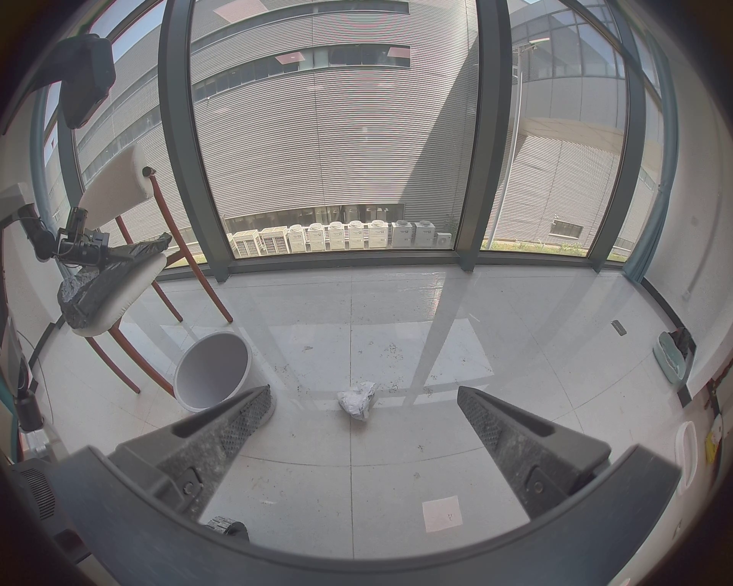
> Roughly how far is point (460, 227) from point (420, 314) in the actual scene? Give it in centimetres.
62.8 cm.
> how far is it point (262, 171) to point (530, 253)
Give it in centimetres.
180.7 cm.
> So how far is point (406, 334) from point (197, 305)? Give it in centimetres.
110.9 cm.
